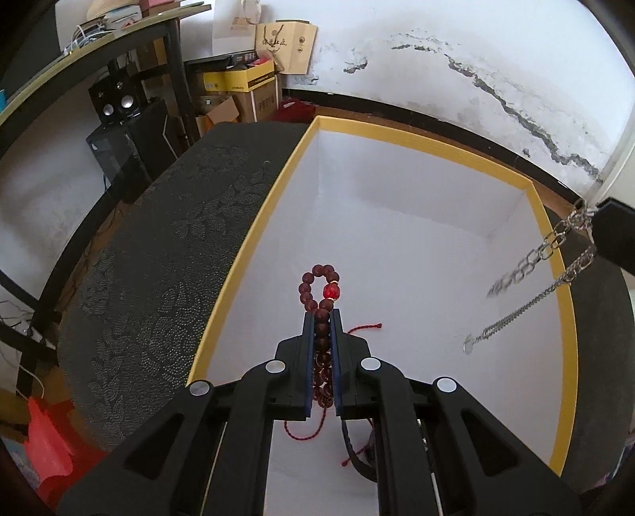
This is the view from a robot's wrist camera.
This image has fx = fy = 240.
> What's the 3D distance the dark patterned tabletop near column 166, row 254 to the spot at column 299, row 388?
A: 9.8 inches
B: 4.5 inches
A
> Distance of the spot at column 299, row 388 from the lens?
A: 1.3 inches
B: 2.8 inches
B
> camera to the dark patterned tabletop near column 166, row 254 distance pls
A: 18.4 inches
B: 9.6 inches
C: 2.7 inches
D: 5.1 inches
B
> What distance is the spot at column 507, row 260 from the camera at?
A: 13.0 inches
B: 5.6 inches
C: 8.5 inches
C
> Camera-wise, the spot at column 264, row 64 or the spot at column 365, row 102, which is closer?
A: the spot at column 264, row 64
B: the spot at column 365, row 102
A
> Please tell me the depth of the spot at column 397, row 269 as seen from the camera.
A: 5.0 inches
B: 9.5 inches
B
